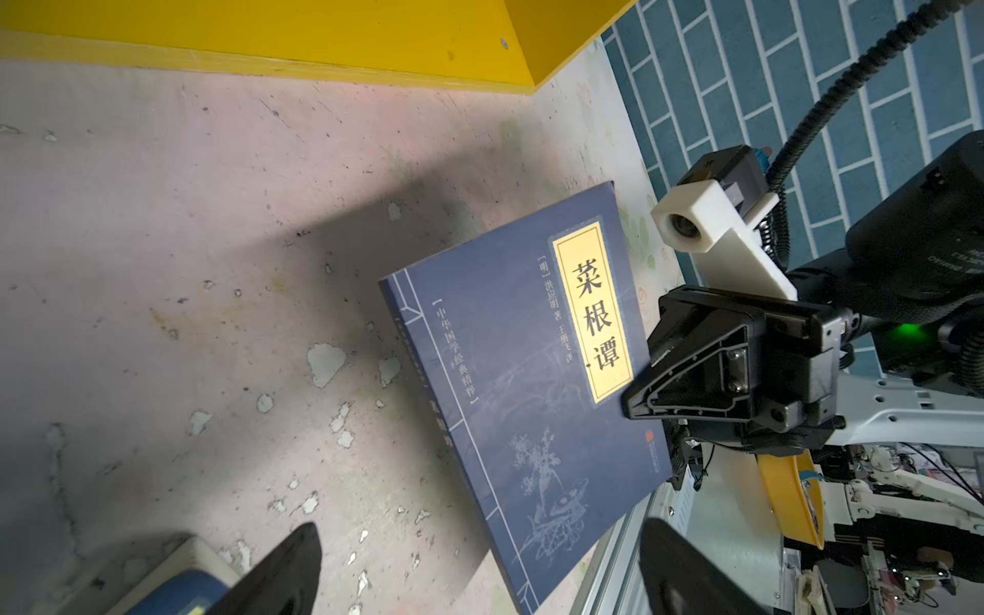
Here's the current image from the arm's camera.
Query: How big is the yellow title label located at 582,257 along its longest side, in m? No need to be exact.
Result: approximately 0.09m
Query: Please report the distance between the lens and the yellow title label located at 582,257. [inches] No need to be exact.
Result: approximately 7in
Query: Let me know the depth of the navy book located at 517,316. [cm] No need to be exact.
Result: approximately 17cm
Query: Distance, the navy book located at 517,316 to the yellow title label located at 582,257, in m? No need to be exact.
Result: approximately 0.05m
